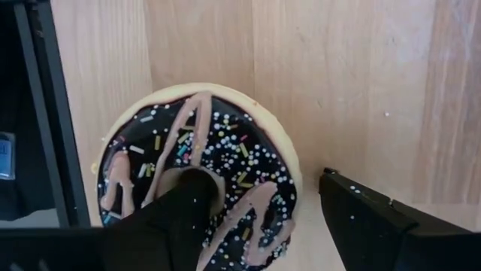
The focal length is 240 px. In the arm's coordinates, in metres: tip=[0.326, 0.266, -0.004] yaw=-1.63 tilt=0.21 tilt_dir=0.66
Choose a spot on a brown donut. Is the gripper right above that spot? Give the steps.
Brown donut: at (197, 169)
Spot straight below the gripper: (265, 178)
Error right in the picture ≈ -0.022 m
Error up in the picture ≈ 0.013 m
Picture right, in the arm's axes = (cos(yaw), sin(yaw)) = (cos(-1.63), sin(-1.63)) = (-0.059, -0.998)
Picture up, in the arm's axes = (-sin(yaw), cos(yaw)) = (0.998, -0.059)
Move = error right * picture right + error up * picture up = -0.022 * (-0.059, -0.998) + 0.013 * (0.998, -0.059) = (0.014, 0.021) m
New position = tip + move = (0.326, 0.266) + (0.014, 0.021) = (0.340, 0.287) m
Length of the move = sqrt(0.014^2 + 0.021^2) = 0.025 m
Lined up (within 0.02 m)? 0.025 >= 0.02, so no
